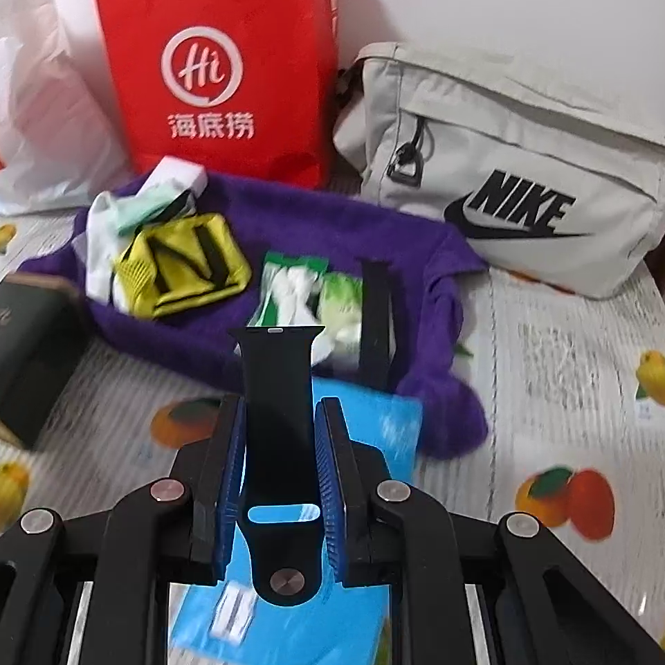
Input: Could you tell me whether the yellow pouch at pixel (188, 262) would fit into a gap 0.07 m wide? Return JSON.
Output: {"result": false}
Input: Any idea how far the white plastic bag at pixel (34, 140) is from the purple towel at pixel (269, 215)? Use meters. A rough figure will do. Return JSON.
Output: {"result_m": 0.28}
Input: Pick the farther one: the yellow pouch at pixel (188, 262) or the purple towel at pixel (269, 215). Return JSON.
Output: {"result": "purple towel"}
